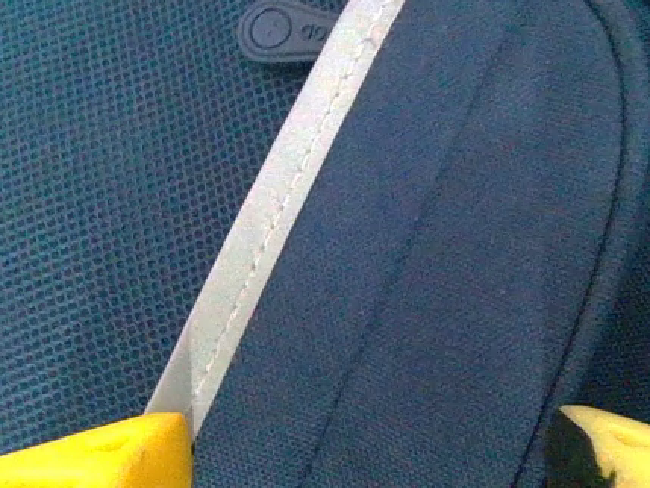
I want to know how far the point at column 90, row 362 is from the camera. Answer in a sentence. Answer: The point at column 90, row 362 sits about 10.1 centimetres away.
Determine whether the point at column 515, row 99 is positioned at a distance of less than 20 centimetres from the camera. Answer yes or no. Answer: yes
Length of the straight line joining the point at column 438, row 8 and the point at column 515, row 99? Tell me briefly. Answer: Around 2.1 centimetres, point to point.
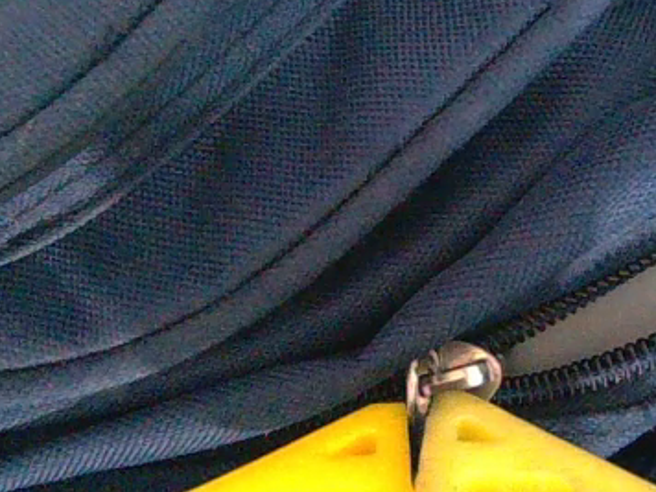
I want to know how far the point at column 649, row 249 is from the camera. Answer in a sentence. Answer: The point at column 649, row 249 sits about 9.9 centimetres away.
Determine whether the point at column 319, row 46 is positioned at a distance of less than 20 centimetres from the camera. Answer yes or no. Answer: yes
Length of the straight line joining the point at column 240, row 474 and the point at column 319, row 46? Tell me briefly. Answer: Around 5.5 centimetres, point to point.
